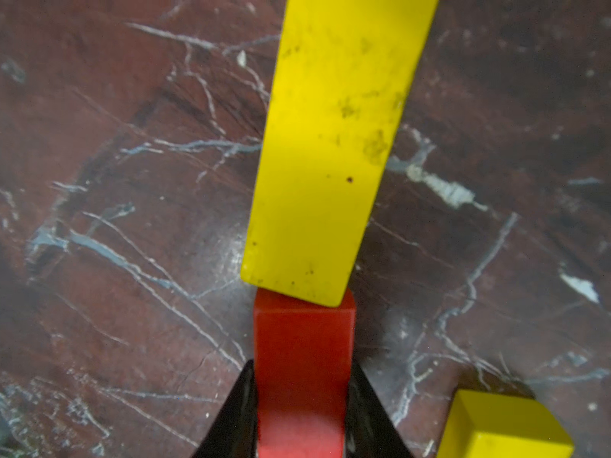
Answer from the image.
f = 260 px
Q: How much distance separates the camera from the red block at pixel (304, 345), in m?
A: 0.076 meters
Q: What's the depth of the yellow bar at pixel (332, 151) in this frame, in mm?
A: 60 millimeters
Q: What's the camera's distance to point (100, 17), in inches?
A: 2.7 inches
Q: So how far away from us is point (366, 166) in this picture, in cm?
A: 6.1 centimeters
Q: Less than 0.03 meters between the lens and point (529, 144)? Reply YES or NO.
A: NO
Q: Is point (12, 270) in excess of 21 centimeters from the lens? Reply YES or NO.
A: NO
